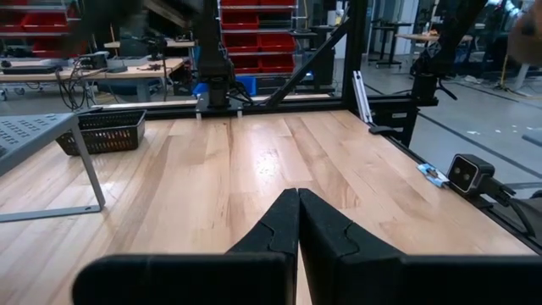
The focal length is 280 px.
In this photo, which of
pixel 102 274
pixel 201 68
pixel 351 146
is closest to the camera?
pixel 102 274

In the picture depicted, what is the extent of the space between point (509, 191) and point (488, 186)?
2.3 cm

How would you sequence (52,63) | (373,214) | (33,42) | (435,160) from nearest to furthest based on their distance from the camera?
(373,214)
(52,63)
(435,160)
(33,42)

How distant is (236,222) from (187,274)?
327mm

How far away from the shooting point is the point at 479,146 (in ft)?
8.32

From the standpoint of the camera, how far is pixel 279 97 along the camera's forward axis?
0.75 meters

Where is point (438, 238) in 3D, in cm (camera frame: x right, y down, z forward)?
(19.5, 9.8, 32.1)

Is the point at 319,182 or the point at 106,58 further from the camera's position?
the point at 106,58

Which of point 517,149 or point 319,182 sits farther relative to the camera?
point 517,149

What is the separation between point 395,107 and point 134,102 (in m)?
2.06

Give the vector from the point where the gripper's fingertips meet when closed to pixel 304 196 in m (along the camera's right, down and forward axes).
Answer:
(0.001, -0.004, -0.014)

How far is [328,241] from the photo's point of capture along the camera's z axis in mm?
65

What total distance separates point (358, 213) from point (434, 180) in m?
0.15

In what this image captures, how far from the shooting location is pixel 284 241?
2.54 inches

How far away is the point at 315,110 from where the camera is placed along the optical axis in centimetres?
77.6

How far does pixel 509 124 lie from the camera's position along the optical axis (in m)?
2.99

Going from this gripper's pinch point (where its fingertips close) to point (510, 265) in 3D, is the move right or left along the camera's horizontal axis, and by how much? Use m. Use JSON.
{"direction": "right", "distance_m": 0.020}

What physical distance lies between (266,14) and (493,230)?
4.25m

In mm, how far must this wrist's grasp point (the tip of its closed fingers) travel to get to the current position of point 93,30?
204

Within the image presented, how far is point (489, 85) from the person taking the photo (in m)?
4.46

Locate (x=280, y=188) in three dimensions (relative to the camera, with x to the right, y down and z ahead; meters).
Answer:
(0.012, 0.051, 0.423)

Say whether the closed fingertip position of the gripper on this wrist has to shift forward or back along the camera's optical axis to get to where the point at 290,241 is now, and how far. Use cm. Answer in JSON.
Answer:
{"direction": "back", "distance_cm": 4.4}

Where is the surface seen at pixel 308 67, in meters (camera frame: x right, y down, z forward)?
(0.094, -0.231, 0.723)

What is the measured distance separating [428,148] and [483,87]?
3070 millimetres

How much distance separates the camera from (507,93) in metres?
4.18

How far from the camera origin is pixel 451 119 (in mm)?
3191

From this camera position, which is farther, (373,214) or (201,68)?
(201,68)
